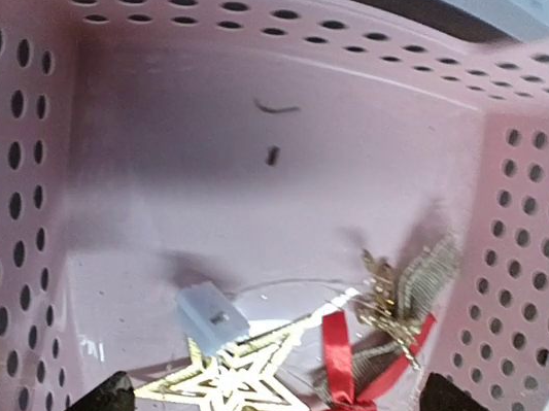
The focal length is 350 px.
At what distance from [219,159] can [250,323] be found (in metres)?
0.071

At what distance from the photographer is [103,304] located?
0.128 metres

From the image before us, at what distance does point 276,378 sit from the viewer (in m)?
0.153

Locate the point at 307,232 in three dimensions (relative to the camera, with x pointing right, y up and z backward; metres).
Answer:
(0.014, -0.011, -0.143)

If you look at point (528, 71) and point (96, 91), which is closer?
point (528, 71)

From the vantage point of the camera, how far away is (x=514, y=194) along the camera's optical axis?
137mm

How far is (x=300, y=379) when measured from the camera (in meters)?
0.158

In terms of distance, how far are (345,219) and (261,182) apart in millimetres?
41

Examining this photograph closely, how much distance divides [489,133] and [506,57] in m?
0.079

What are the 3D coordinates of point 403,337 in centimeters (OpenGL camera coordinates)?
(6.7, -6.8, -16.2)

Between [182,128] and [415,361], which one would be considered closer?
[182,128]

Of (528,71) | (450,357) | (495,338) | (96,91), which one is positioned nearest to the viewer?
(528,71)

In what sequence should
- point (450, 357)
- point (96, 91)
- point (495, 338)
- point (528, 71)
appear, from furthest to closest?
point (450, 357) → point (495, 338) → point (96, 91) → point (528, 71)

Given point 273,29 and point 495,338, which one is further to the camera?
point 495,338

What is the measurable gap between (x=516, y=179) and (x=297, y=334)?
127 mm

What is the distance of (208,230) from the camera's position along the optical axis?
132 mm

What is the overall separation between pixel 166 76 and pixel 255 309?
0.100m

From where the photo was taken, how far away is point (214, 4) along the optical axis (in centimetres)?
8.1

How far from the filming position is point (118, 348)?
0.437ft

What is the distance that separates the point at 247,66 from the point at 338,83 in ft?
0.123

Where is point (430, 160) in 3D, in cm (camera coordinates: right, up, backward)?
(7.3, 2.2, -15.1)

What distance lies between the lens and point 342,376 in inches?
6.19

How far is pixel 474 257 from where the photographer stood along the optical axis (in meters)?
0.160
